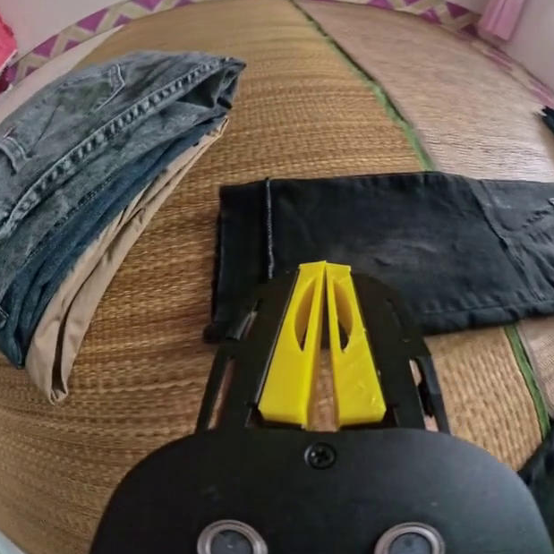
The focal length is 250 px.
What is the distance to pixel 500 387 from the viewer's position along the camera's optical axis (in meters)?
0.20

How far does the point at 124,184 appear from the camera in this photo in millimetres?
267

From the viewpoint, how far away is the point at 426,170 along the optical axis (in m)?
0.33

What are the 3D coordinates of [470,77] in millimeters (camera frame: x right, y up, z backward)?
(680, 753, -563)

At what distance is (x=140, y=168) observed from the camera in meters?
0.28

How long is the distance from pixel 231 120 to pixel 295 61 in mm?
305

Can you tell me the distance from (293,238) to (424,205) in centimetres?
18.7

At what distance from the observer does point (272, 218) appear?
285mm

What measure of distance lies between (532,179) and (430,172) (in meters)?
0.33

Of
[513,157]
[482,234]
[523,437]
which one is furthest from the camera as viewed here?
[513,157]

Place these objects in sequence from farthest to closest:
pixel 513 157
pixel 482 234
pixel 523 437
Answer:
pixel 513 157
pixel 482 234
pixel 523 437

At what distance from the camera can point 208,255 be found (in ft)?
0.92

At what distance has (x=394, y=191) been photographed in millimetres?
295

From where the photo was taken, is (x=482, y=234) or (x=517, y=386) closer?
(x=517, y=386)

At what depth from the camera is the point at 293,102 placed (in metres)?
0.39

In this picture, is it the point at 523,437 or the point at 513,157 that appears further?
the point at 513,157

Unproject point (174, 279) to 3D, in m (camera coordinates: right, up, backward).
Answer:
(-0.114, -0.004, -0.272)

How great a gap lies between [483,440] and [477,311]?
0.15 m

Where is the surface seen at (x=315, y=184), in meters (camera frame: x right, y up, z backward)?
(0.045, 0.114, -0.297)

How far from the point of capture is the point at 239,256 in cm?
27.2

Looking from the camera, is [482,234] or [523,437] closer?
[523,437]

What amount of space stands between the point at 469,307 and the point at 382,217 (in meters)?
0.15

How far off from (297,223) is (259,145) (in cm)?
15.9
